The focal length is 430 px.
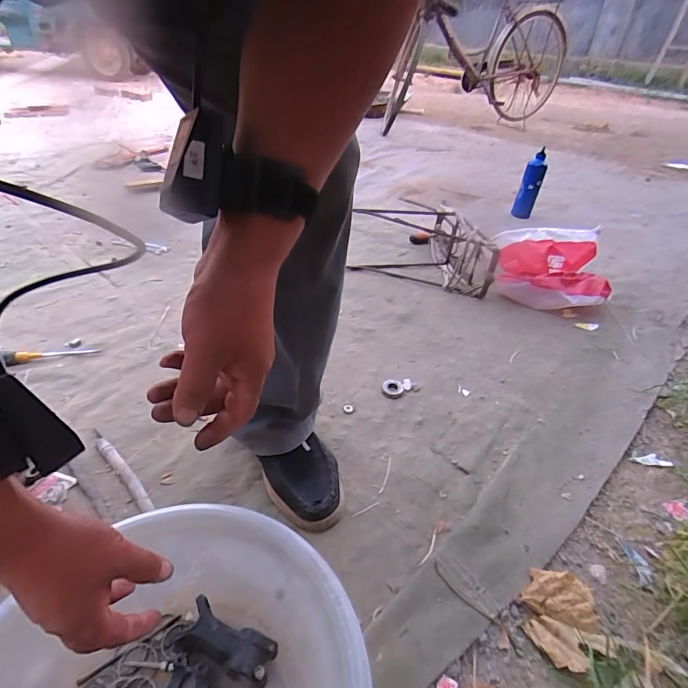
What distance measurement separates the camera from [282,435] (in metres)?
0.605

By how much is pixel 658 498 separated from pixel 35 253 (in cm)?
148.9

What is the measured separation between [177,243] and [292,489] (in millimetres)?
932

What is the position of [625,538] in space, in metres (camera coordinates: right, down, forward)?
(0.382, 0.264, 0.590)

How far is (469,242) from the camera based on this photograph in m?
1.076

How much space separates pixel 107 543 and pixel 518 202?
66.23 inches

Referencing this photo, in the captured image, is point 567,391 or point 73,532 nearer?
point 73,532

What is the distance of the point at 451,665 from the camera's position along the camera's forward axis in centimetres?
46.6

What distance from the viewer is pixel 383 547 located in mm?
569

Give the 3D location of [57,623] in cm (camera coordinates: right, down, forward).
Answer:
(-20.3, 19.8, 30.8)

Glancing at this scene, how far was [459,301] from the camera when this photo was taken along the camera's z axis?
1.100m

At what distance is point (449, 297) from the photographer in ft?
3.646

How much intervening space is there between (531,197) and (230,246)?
1.586 meters

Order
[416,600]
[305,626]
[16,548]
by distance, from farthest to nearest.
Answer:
[416,600] > [305,626] > [16,548]

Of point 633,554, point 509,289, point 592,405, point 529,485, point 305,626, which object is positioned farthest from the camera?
point 509,289

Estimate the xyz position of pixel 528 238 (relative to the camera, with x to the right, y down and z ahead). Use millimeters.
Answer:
(485, -279, 1145)

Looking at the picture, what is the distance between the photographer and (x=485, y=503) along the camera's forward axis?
2.029ft

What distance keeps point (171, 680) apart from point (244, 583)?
10.4 cm

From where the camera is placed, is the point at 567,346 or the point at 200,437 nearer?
the point at 200,437

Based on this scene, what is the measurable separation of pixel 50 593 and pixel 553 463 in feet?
2.184

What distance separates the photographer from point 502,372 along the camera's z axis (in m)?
0.879

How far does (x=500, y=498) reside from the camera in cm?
62.9

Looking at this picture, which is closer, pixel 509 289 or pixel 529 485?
pixel 529 485
